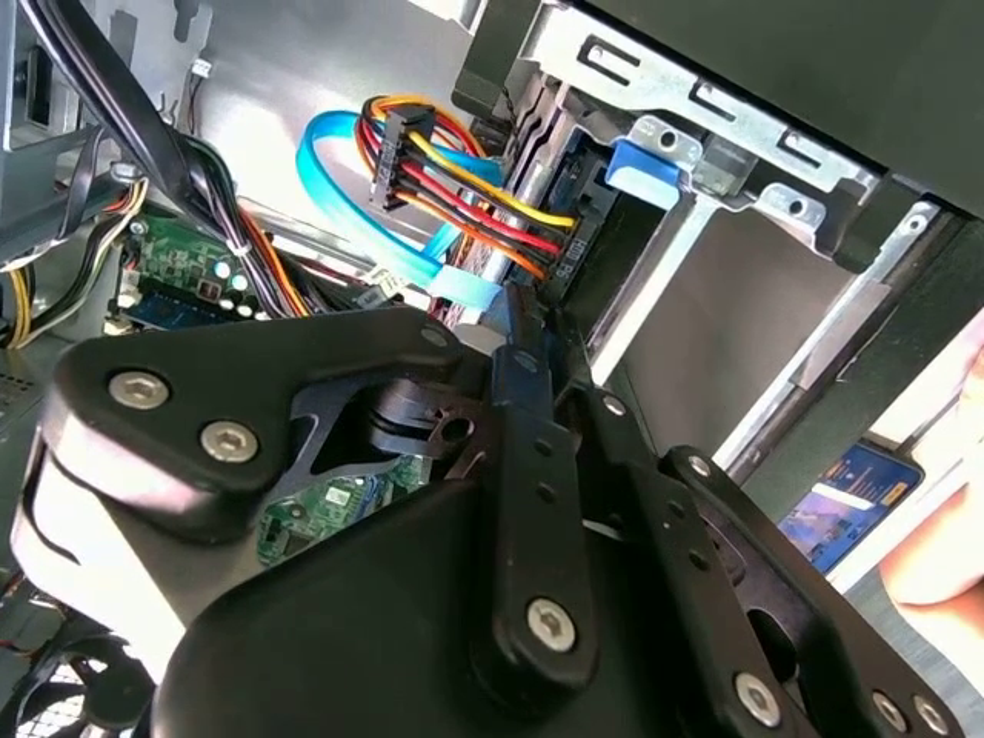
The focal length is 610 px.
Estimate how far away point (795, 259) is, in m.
0.198
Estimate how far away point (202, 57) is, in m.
0.268
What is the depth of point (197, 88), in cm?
27.4
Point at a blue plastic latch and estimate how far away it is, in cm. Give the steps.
Location: (637, 172)
Endpoints: (611, 160), (678, 190)
Apparent span = sqrt((678 - 611)^2 + (190 - 160)^2) = 73 px
True span: about 1.6 cm
Distance from the camera = focal length * true span / apparent span = 610 * 1.6 / 73 = 13.4 cm
